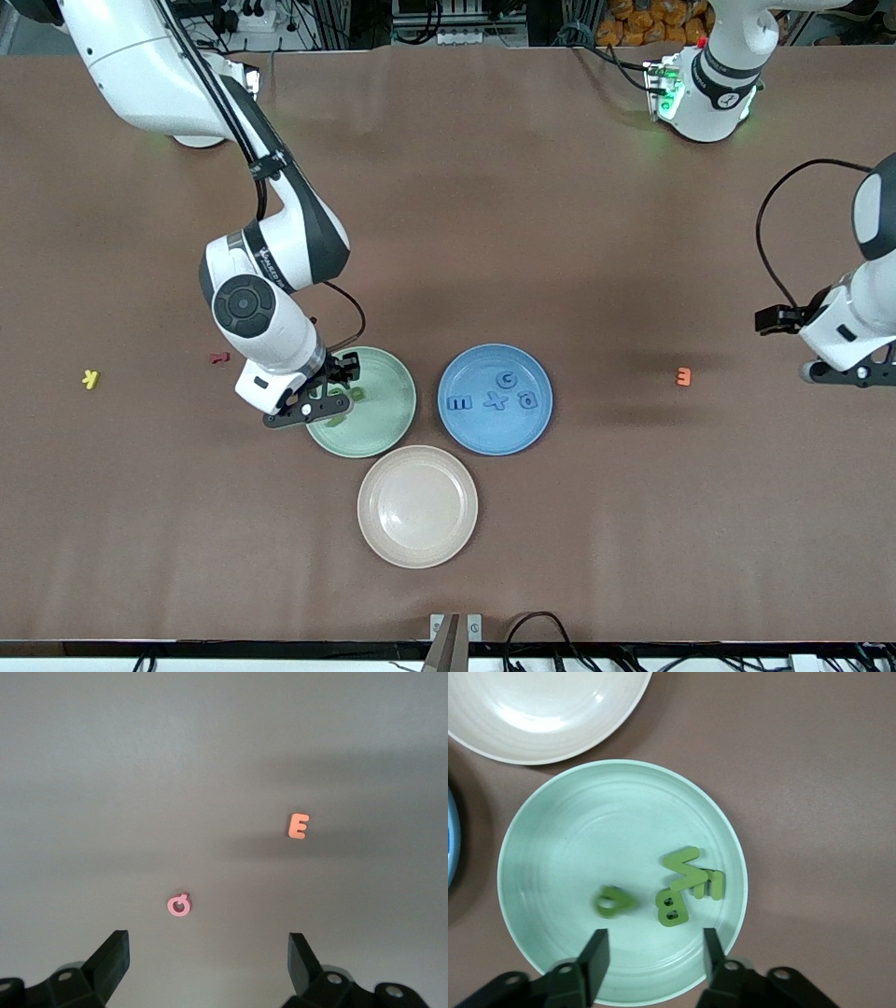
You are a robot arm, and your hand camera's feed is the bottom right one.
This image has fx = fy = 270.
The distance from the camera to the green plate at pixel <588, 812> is nine inches.
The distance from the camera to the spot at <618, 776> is eight inches.
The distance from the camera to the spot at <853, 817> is nine inches.
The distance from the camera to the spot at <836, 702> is eight inches.
